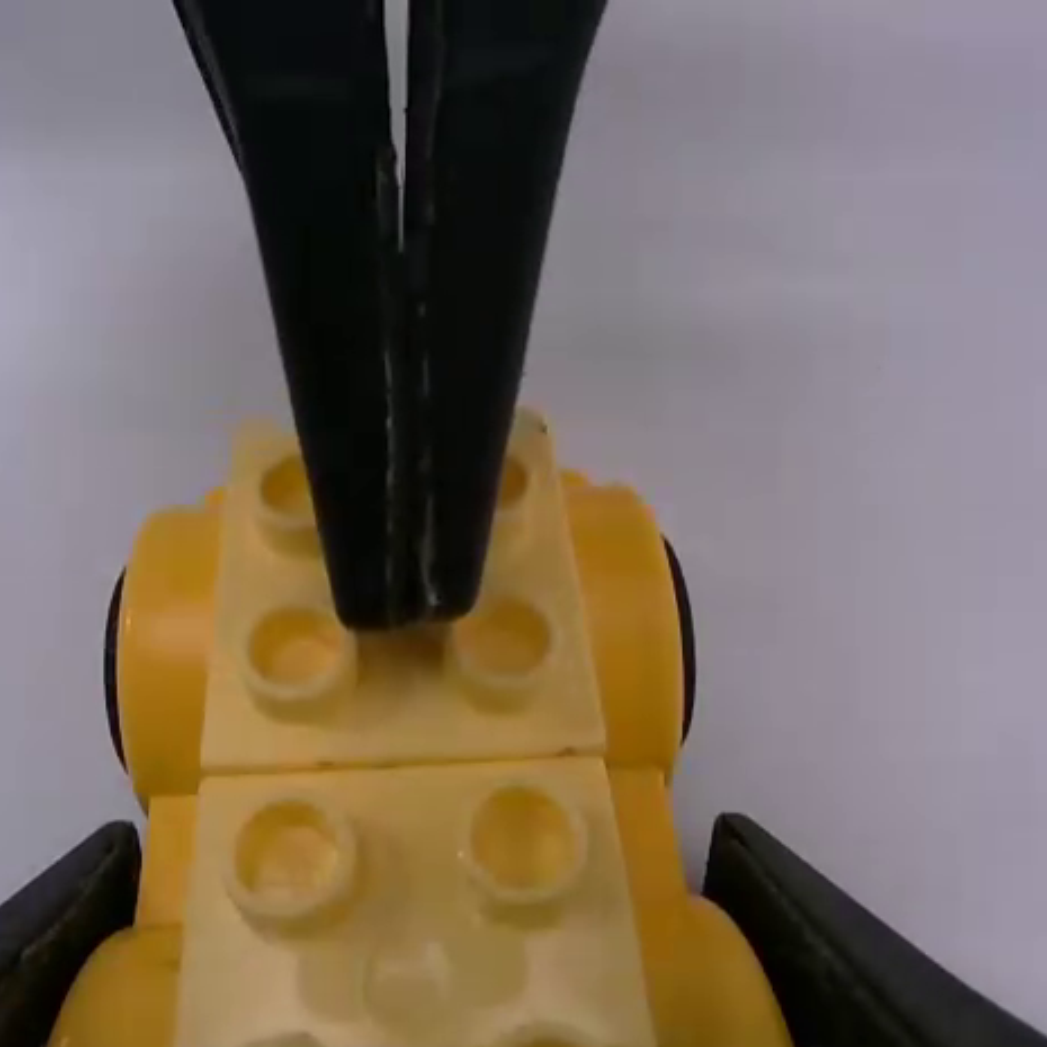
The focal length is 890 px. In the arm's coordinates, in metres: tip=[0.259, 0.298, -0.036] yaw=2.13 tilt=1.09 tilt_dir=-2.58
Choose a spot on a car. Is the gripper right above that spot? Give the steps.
Car: at (401, 924)
Going straight down, the gripper lands at: (430, 874)
Error right in the image ≈ -0.001 m
Error up in the image ≈ -0.013 m
Image right, in the arm's axes = (cos(yaw), sin(yaw)) = (cos(2.13), sin(2.13)) = (-0.531, 0.848)
Image up, in the arm's axes = (-sin(yaw), cos(yaw)) = (-0.848, -0.531)
Move = error right × image right + error up × image up = -0.001 × (-0.531, 0.848) + (-0.013) × (-0.848, -0.531) = (0.012, 0.006) m
Target = tip + move = (0.259, 0.298) + (0.012, 0.006) = (0.271, 0.304) m
Length of the move = √(0.012² + 0.006²) = 0.013 m
Lined up (within 0.02 m)? 0.013 < 0.02, so yes
